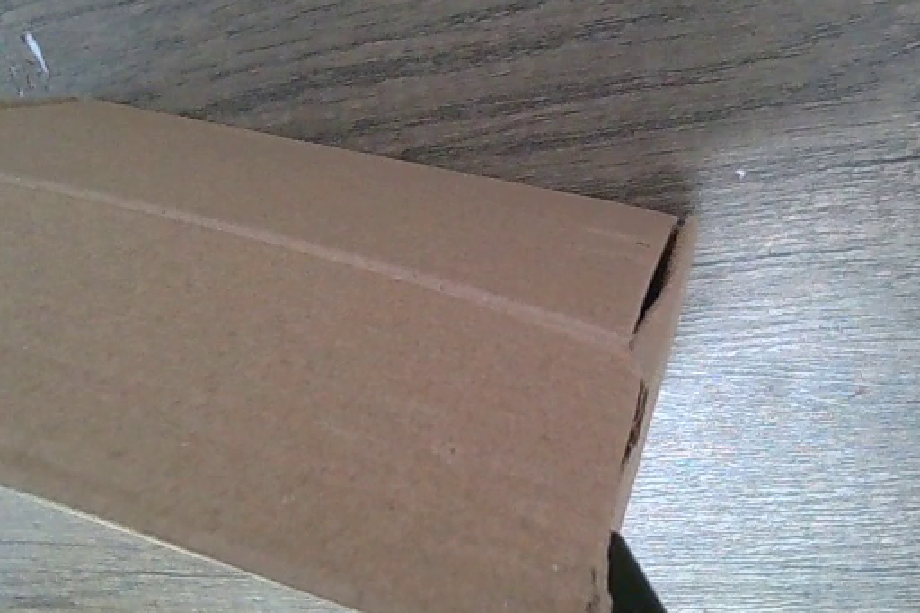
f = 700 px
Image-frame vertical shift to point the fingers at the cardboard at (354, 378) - up
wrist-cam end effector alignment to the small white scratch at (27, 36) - left by 157 millimetres, then up by 61 millimetres
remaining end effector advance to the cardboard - 11 millimetres
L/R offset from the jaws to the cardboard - left by 29 millimetres
